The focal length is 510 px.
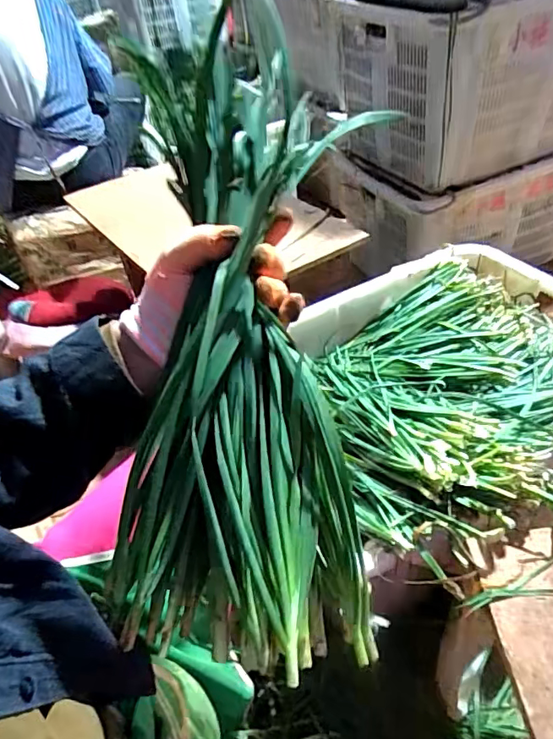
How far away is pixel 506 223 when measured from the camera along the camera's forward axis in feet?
5.12

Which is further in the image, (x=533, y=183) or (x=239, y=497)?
(x=533, y=183)

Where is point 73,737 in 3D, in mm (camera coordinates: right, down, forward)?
(-123, 224, 290)

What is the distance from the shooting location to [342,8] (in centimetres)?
136.5

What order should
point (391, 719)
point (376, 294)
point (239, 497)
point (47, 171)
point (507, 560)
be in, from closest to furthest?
1. point (239, 497)
2. point (507, 560)
3. point (391, 719)
4. point (376, 294)
5. point (47, 171)

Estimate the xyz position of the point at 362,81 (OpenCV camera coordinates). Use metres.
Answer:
(0.228, -0.724, 1.405)

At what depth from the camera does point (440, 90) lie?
125.5 cm

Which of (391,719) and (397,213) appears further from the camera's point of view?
(397,213)

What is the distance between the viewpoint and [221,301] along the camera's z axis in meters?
0.34

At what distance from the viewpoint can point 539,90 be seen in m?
1.29

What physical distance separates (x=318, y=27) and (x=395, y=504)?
1866mm

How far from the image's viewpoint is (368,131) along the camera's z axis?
145.7 centimetres

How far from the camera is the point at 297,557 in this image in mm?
314

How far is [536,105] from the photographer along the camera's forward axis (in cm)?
130.8

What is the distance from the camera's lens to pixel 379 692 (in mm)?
674

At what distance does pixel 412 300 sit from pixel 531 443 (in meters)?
0.48

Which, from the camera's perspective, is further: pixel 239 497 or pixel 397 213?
pixel 397 213

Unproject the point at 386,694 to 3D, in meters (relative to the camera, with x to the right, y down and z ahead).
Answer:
(0.159, 0.471, 0.670)

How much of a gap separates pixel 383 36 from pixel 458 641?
50.34 inches

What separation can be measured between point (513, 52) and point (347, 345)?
79.3 centimetres

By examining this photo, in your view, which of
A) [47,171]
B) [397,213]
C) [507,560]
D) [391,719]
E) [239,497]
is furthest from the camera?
[47,171]

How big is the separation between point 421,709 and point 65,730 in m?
0.55

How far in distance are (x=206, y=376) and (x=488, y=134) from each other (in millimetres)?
1287
